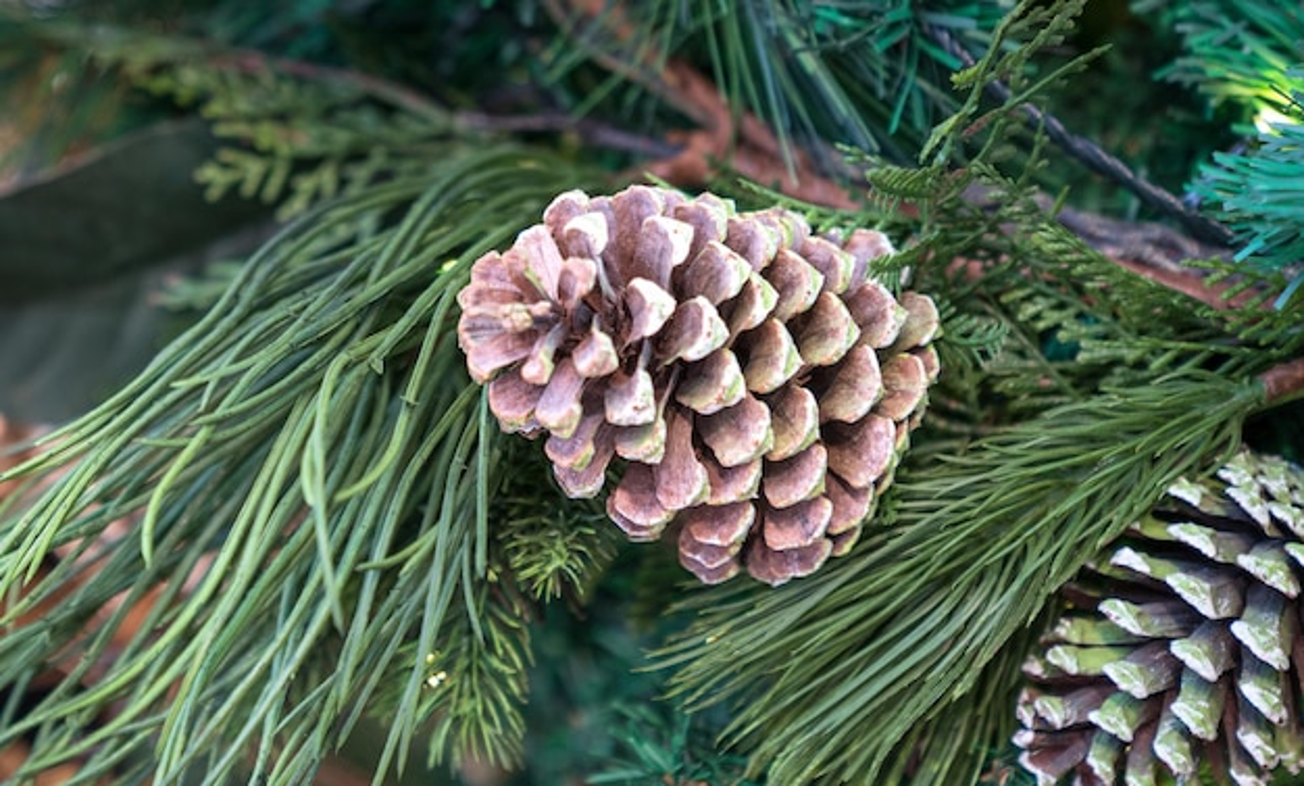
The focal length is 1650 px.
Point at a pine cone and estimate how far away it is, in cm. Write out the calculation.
Location: (705, 370)
Edge pixels: (471, 274), (900, 449)
Apparent span = sqrt((900 - 471)^2 + (449 - 274)^2) = 463 px
Physical span ≈ 8.0 cm
Distance from the camera = focal length * physical span / apparent span = 1650 * 8.0 / 463 = 28.5 cm
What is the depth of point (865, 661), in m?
0.308
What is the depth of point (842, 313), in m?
0.289
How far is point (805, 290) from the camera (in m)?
0.287
